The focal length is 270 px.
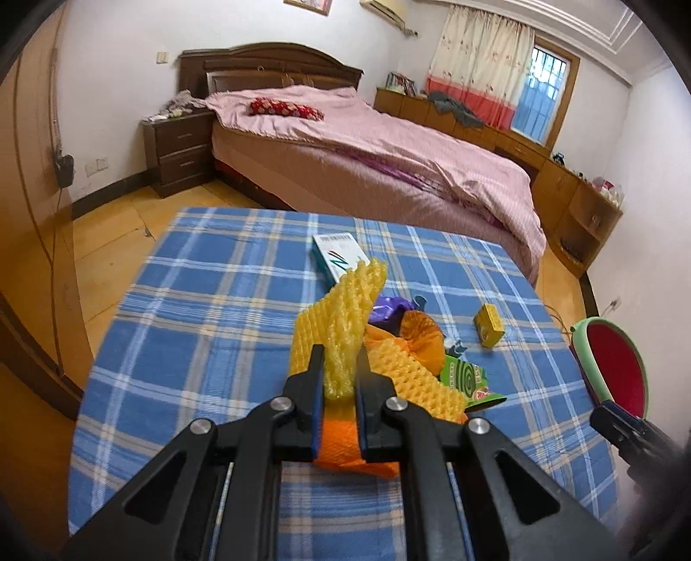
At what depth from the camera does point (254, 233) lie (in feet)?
1.058

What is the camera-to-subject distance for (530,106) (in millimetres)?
2136

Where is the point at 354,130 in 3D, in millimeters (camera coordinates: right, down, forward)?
(63, -793, 1198)

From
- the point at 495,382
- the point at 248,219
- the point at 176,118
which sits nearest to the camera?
the point at 495,382

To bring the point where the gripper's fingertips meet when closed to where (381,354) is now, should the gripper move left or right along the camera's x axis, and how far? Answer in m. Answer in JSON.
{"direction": "right", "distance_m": 0.027}

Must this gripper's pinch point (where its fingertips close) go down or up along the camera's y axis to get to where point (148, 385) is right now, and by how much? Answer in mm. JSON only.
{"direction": "down", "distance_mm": 45}

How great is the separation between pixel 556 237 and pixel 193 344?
3.023 metres

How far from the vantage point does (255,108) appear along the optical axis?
1237mm

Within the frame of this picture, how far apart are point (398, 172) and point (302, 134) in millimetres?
502

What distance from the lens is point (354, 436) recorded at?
0.141 meters

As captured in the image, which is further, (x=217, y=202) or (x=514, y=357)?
(x=217, y=202)

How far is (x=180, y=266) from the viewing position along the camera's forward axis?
0.256 meters

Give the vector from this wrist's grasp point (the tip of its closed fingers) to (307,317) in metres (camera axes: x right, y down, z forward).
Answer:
(-0.021, -0.015, 0.028)

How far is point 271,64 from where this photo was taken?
1.568 metres

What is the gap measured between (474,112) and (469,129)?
377mm

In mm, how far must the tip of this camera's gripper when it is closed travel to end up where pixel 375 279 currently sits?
42

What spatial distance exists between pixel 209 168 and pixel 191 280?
164.9cm

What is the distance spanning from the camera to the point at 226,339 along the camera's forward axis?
0.207 metres

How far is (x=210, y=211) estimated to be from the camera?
343 mm

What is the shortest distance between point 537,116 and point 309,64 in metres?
2.795

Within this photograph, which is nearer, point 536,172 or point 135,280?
point 135,280

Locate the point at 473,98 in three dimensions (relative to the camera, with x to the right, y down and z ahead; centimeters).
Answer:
(163.3, -233.1, 239.6)

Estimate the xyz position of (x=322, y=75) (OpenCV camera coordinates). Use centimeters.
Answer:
(-19.5, -207.8, 202.6)

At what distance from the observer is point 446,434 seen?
64 millimetres

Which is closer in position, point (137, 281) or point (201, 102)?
point (137, 281)

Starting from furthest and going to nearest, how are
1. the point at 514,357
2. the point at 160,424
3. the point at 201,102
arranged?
the point at 201,102 → the point at 514,357 → the point at 160,424

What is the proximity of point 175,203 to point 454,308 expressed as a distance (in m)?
1.636
